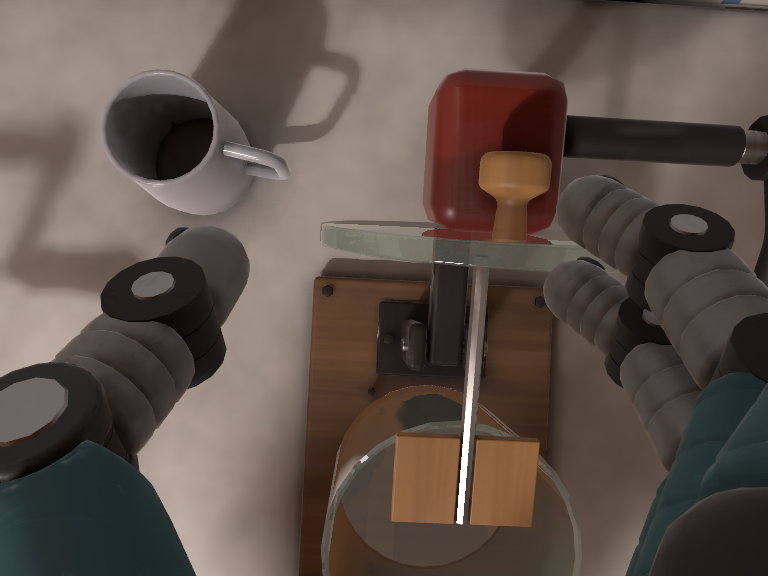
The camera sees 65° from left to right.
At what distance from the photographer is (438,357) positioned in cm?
41.5

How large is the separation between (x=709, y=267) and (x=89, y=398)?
105 mm

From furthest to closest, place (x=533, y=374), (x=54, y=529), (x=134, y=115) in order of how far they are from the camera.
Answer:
(x=533, y=374) > (x=134, y=115) > (x=54, y=529)

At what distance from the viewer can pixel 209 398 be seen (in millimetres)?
511

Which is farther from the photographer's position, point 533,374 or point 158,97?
point 533,374

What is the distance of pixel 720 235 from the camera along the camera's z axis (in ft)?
0.362

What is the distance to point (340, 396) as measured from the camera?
49.5cm

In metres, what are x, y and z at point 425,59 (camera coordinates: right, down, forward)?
(0.036, -0.198, 0.525)

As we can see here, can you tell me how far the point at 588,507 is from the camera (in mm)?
520

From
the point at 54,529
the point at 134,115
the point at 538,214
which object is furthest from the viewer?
the point at 134,115

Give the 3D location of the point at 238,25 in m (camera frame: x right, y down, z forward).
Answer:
(-0.125, -0.225, 0.520)

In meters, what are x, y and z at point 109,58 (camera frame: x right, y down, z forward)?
(-0.234, -0.195, 0.516)

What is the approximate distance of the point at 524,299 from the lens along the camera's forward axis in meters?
0.502

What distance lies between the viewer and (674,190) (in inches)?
20.83

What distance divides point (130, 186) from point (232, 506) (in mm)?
284

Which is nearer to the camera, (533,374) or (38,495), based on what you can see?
(38,495)

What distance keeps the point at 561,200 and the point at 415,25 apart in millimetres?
445

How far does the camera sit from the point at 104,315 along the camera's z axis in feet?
0.379

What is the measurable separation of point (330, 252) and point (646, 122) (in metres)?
0.290

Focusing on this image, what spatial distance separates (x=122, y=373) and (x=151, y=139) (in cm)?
43.8

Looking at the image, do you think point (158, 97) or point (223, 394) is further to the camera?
point (223, 394)

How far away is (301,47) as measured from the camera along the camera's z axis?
521 mm

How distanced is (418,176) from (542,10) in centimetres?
18.2
